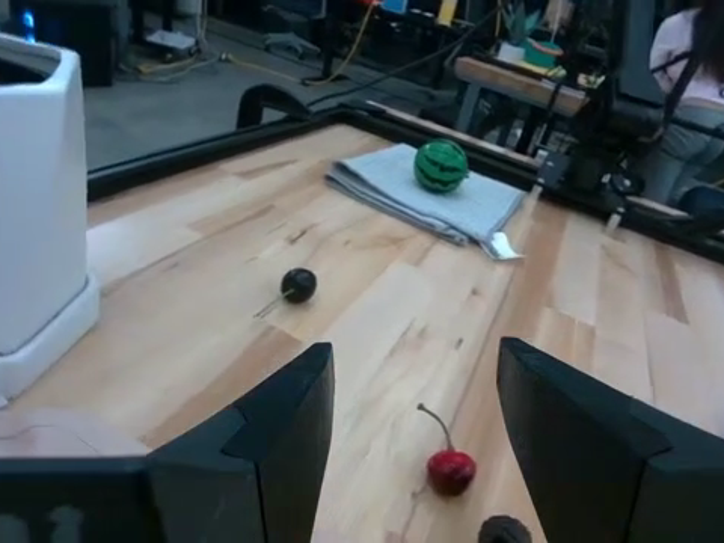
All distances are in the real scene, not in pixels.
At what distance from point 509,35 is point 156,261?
85.33 inches

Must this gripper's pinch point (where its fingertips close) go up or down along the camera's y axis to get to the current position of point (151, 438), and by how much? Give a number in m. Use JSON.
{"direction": "down", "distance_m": 0.058}

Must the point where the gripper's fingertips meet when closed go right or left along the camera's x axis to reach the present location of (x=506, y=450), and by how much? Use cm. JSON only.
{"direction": "right", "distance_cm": 6.9}

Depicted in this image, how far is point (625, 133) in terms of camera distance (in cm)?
60.2

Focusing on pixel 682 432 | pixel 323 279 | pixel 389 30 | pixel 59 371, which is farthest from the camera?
pixel 389 30

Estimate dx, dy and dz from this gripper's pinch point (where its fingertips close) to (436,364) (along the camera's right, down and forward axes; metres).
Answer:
(0.038, 0.041, 0.212)

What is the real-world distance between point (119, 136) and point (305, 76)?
1953 mm

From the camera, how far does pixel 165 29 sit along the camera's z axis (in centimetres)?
395.1

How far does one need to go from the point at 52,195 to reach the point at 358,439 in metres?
0.18

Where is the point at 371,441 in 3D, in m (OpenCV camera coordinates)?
(0.005, 0.089, 0.256)

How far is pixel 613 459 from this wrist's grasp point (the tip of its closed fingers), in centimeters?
5.1

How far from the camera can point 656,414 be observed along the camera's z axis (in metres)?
0.07

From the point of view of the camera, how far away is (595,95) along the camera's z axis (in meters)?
0.63

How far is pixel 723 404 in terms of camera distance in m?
0.35

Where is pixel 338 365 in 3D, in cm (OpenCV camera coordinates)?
(-1.4, 5.8, 30.0)

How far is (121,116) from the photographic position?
2773 millimetres

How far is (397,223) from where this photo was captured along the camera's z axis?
48.9 cm

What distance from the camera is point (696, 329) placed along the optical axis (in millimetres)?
445

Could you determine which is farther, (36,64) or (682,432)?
(36,64)

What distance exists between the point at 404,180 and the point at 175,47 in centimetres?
387.0

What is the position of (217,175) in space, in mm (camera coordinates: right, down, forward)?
(-145, -96, 493)

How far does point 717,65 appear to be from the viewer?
170.9 centimetres

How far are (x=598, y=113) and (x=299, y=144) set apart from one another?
1.260ft

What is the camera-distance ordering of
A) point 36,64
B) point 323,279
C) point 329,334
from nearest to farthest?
point 36,64 < point 329,334 < point 323,279

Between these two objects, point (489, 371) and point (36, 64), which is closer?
point (36, 64)

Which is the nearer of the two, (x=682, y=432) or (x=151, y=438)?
(x=682, y=432)

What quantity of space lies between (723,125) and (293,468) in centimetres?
219.6
